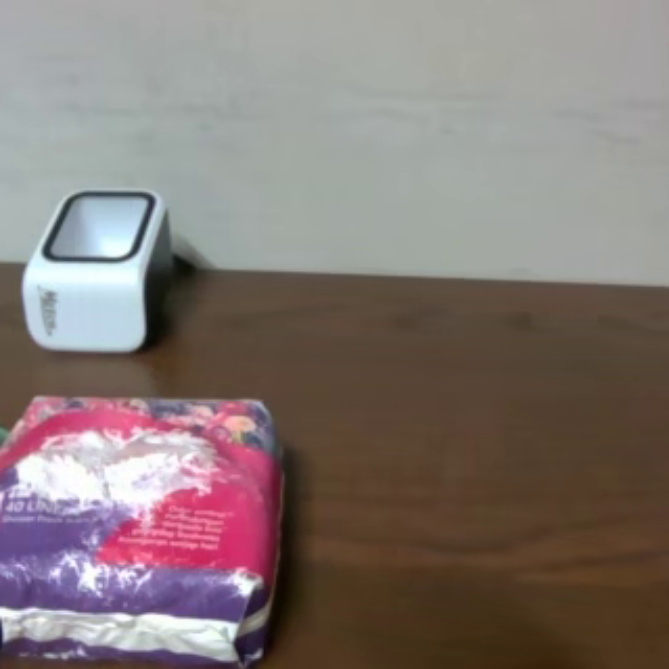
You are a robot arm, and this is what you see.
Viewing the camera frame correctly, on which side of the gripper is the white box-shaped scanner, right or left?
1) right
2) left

2

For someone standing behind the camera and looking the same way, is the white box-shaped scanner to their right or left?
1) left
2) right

1

